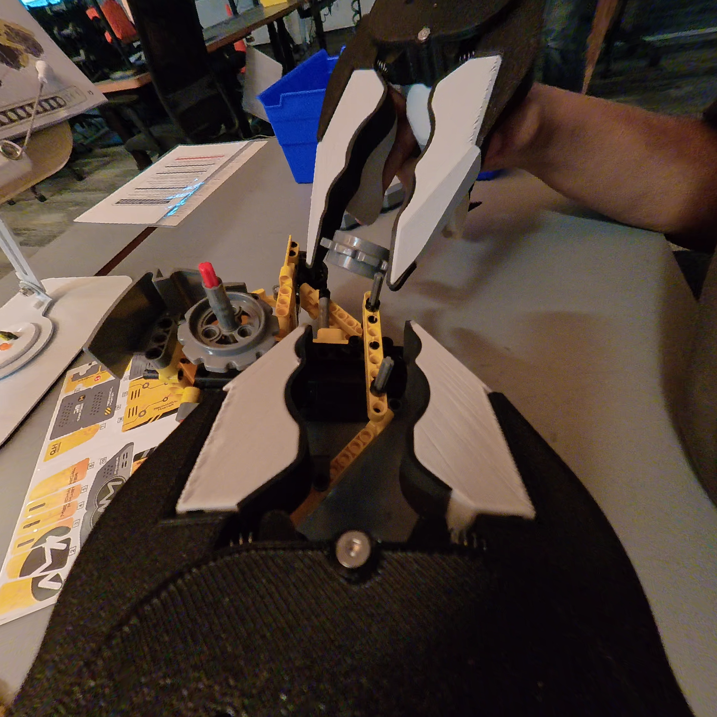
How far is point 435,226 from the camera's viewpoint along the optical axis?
132 mm

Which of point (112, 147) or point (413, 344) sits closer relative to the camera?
point (413, 344)

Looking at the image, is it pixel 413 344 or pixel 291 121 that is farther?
pixel 291 121

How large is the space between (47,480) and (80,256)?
0.34 meters

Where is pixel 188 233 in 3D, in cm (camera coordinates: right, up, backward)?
(-22.6, 16.7, -40.1)

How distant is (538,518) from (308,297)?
0.15 m

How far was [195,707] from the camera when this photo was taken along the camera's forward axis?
37mm

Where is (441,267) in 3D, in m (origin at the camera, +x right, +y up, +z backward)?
(0.078, 0.085, -0.282)

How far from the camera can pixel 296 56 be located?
12.830 ft

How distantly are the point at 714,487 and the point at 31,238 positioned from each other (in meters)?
3.57

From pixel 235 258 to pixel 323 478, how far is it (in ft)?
0.99

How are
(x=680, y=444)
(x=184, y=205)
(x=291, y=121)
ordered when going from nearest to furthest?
1. (x=680, y=444)
2. (x=291, y=121)
3. (x=184, y=205)

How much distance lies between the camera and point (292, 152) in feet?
1.30

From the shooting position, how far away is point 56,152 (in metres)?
0.25

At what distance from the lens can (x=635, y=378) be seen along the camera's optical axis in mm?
192

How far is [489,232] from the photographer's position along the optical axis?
301mm

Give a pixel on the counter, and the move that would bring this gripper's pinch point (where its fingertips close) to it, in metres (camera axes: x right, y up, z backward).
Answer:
(543, 329), offset (0.138, 0.007, -0.072)

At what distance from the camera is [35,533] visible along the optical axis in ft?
0.64

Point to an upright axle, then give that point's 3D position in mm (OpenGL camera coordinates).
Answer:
(375,289), at (8, 33, -145)

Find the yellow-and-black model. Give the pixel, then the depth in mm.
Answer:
(341,372), 150 mm
